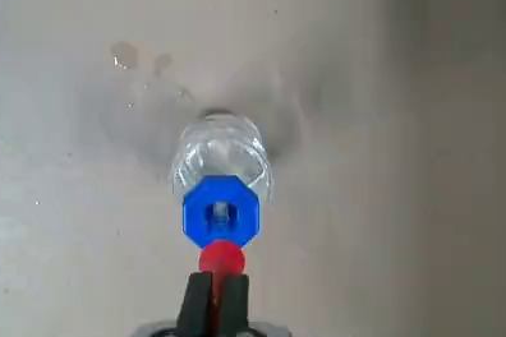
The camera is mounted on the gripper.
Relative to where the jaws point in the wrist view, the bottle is 3 cm up.
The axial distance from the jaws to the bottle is 11 cm.
